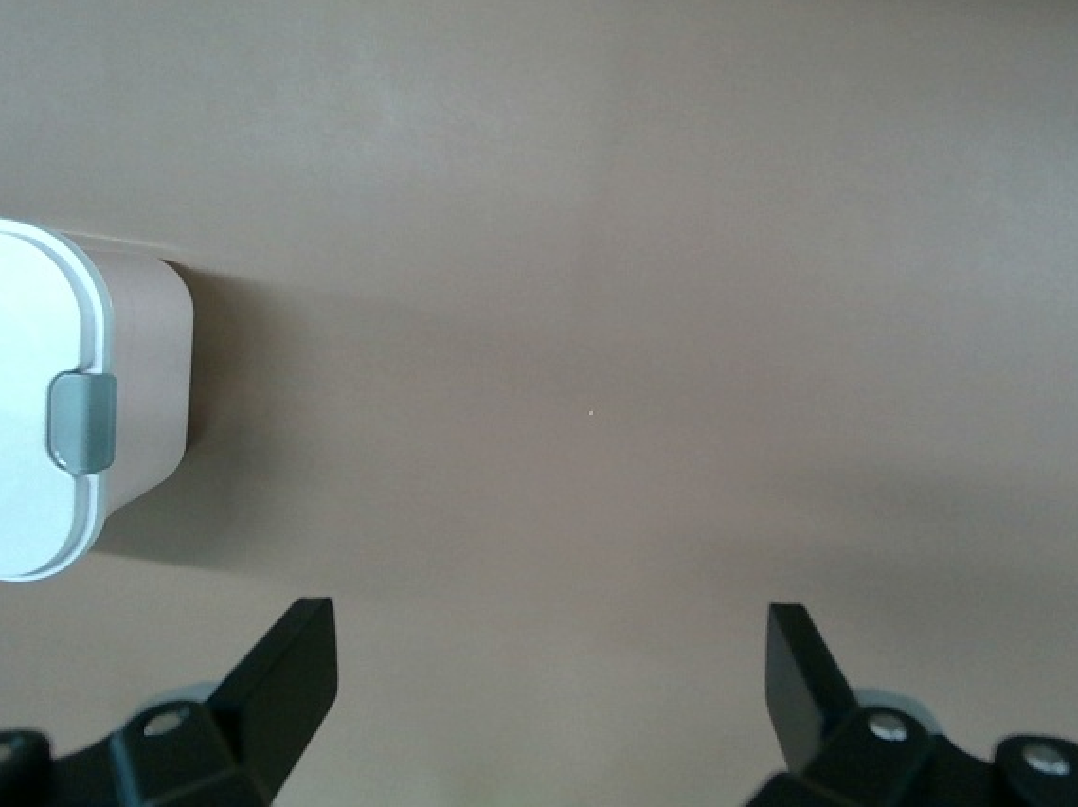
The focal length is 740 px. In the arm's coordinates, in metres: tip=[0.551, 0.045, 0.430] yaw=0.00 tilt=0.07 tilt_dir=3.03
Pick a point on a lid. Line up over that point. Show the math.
Lid: pixel (57, 394)
Spot straight below the gripper: (623, 371)
Gap right in the picture ≈ -0.336 m
Gap up in the picture ≈ 0.010 m (measured parallel to the ground, though from here the point appears below the landing spot)
Picture right, in the arm's axes = (cos(yaw), sin(yaw)) = (cos(0.00), sin(0.00)) = (1.000, 0.000)
Picture up, in the arm's axes = (-sin(yaw), cos(yaw)) = (0.000, 1.000)
Move = gap right · picture right + gap up · picture up = -0.336 · (1.000, 0.000) + 0.010 · (0.000, 1.000) = (-0.336, 0.010) m
New position = tip + move = (0.551, 0.045) + (-0.336, 0.010) = (0.215, 0.055) m
Length of the move = √((-0.336)² + 0.010²) = 0.336 m
Already lined up (within 0.02 m)? 0.336 ≥ 0.02, so no
